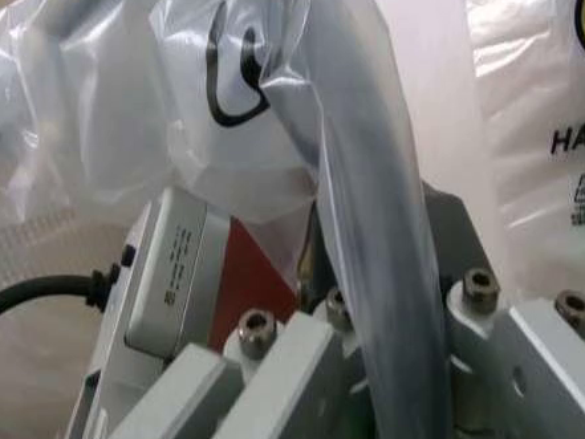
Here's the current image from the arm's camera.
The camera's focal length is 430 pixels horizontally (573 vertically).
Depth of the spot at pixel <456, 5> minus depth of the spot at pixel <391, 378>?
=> 0.315 m
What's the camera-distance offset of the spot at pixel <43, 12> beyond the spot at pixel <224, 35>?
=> 0.036 m
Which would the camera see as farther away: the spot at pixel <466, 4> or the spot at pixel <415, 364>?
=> The spot at pixel <466, 4>
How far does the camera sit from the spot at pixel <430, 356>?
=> 0.091 m
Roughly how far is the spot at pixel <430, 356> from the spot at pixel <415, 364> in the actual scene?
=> 0.004 m
